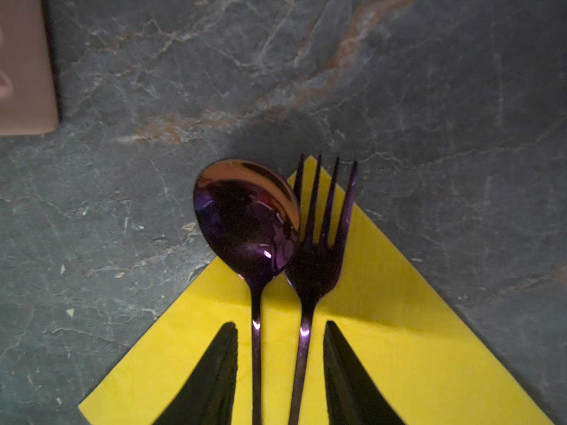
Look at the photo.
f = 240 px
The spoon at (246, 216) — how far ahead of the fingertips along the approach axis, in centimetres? 0.5 centimeters.
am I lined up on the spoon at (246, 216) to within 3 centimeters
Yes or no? No.
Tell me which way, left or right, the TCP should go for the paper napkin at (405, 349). Right.
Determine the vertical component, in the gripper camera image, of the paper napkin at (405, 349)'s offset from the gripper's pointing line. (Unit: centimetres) 1.3 centimeters down.
